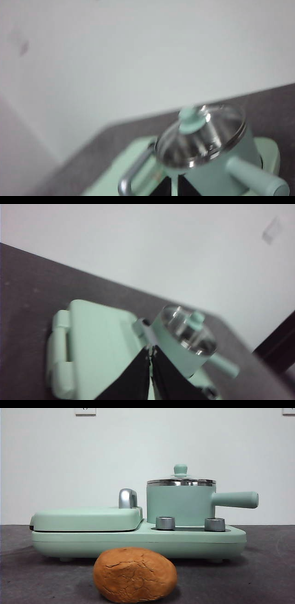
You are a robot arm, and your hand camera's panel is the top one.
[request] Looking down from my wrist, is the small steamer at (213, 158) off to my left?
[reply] no
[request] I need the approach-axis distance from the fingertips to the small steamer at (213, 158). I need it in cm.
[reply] 18.9
